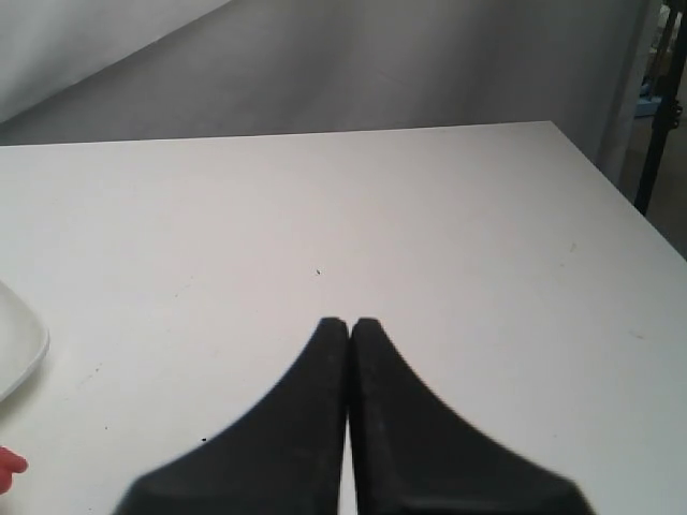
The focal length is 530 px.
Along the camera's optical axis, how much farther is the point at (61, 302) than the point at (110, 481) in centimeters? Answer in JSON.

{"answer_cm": 12.4}

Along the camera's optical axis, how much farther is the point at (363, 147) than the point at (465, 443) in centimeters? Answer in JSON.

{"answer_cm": 56.3}

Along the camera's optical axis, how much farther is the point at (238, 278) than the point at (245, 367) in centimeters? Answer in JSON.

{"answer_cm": 7.9}

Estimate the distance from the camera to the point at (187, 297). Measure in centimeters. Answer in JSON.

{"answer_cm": 40.9}

